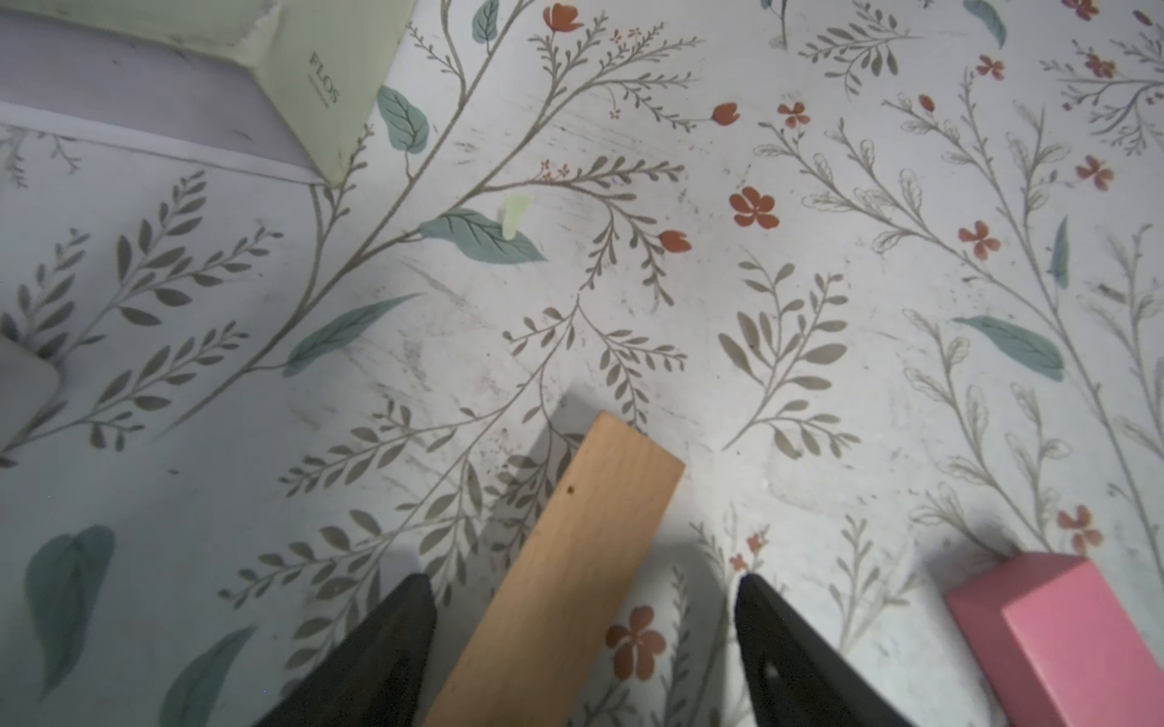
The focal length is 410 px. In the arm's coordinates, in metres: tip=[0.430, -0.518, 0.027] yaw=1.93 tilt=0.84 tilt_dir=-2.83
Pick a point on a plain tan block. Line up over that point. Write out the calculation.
Plain tan block: pixel (567, 555)
Going straight down, the gripper lands at: (581, 592)
Error right in the picture ≈ -0.004 m
Error up in the picture ≈ 0.009 m
Picture right, in the arm's axes = (cos(yaw), sin(yaw)) = (cos(1.93), sin(1.93)) = (-0.352, 0.936)
Picture up, in the arm's axes = (-sin(yaw), cos(yaw)) = (-0.936, -0.352)
Move = error right × picture right + error up × picture up = -0.004 × (-0.352, 0.936) + 0.009 × (-0.936, -0.352) = (-0.007, -0.007) m
Goal = tip + move = (0.430, -0.518) + (-0.007, -0.007) = (0.423, -0.525) m
Distance to move = √((-0.007)² + (-0.007)²) = 0.010 m
Lined up before the move (within 0.02 m)? 0.010 < 0.02, so yes
